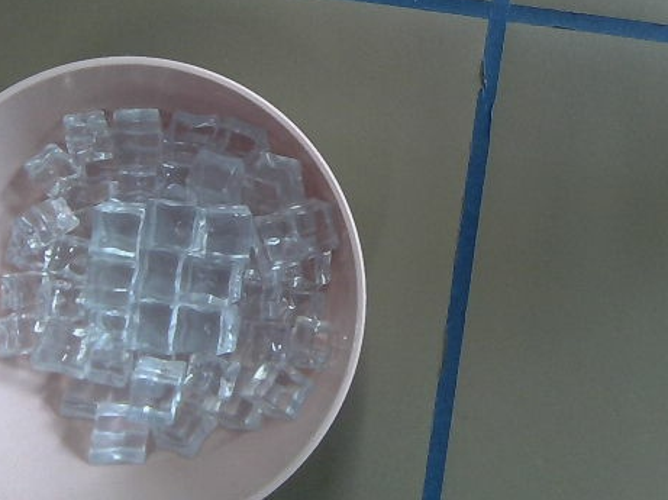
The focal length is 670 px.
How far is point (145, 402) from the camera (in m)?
0.325
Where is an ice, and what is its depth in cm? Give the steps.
Pixel: (120, 435)
Edges: (118, 403), (118, 463)
Apparent size = 463 - 403 = 60 px
Real size ≈ 2.7 cm
Depth = focal length · real size / apparent size = 670 · 2.7 / 60 = 30.2 cm
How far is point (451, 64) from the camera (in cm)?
37.9
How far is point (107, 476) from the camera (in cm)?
31.5
